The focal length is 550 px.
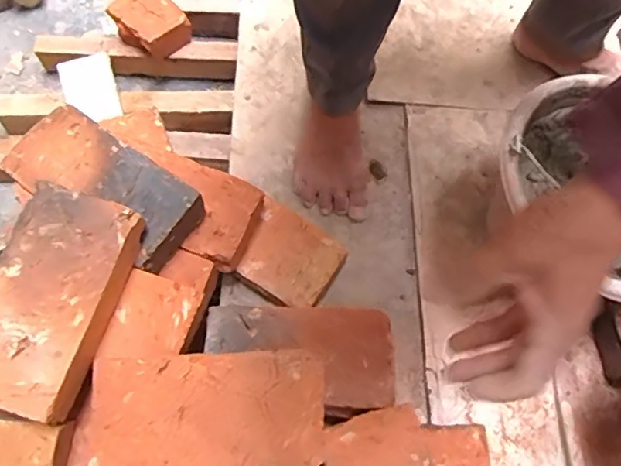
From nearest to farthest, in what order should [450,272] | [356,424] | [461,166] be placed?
[356,424], [450,272], [461,166]

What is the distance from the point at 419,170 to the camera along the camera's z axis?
0.754 meters

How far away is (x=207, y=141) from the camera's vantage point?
2.480 ft

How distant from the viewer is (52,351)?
0.444 m

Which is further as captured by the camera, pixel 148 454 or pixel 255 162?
pixel 255 162

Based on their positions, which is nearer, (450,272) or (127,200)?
(127,200)

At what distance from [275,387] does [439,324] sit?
26.2 centimetres

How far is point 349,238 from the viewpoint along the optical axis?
71.2 cm

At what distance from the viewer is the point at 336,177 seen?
716 millimetres

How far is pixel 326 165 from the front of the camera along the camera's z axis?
71.8 cm

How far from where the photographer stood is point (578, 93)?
24.50 inches

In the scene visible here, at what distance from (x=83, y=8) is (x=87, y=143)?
0.468 m

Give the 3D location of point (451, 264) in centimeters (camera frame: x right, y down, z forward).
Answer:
(17.6, 3.9, 68.9)

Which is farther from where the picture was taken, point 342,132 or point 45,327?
point 342,132

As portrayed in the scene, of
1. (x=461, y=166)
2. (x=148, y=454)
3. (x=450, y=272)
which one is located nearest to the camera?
(x=148, y=454)

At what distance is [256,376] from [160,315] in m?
0.111

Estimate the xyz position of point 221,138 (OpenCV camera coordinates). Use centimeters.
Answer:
(-12.5, -13.3, 76.3)

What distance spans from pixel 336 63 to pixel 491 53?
0.345m

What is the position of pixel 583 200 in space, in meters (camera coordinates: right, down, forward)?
(0.153, -0.019, 0.308)

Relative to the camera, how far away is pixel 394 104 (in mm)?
791

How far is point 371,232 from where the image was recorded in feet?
2.349

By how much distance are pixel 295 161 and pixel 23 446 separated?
1.447 feet

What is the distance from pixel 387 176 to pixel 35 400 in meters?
0.498
